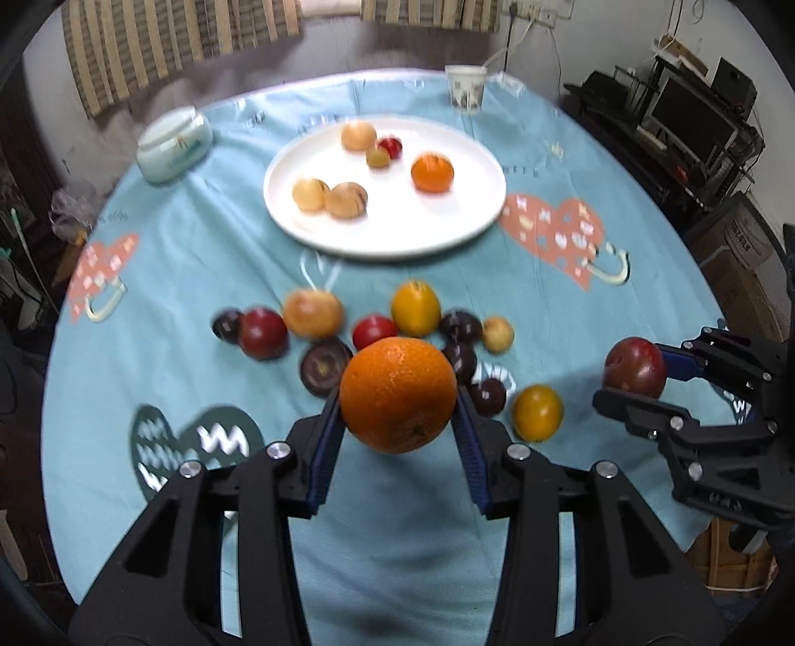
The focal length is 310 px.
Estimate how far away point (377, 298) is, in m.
0.246
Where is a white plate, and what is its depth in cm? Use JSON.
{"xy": [404, 223], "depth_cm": 28.3}
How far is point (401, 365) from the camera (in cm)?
9.7
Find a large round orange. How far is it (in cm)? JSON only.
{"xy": [398, 391], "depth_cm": 9.3}
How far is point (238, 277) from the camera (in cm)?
25.4
